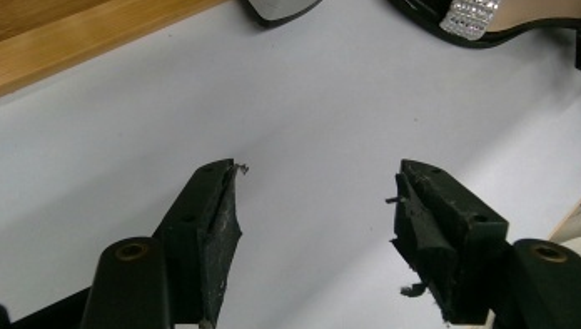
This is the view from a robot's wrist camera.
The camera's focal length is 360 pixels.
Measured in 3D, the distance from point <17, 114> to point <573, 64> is 16.0 inches.
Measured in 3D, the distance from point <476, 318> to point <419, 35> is 9.2 inches.
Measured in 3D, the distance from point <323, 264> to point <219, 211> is 5.2 inches.
